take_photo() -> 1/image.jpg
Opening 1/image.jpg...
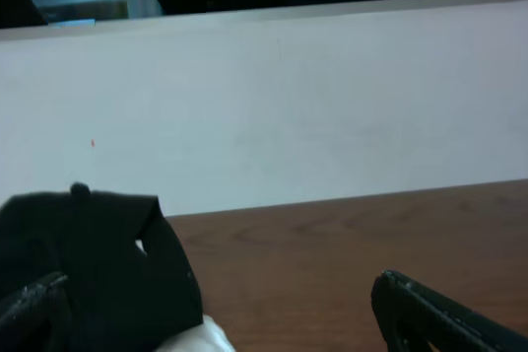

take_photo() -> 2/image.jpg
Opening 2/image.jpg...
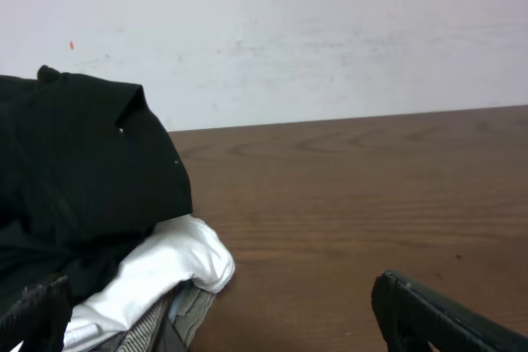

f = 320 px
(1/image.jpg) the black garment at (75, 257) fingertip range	18.3 cm
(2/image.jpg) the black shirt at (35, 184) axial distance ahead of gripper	8.5 cm
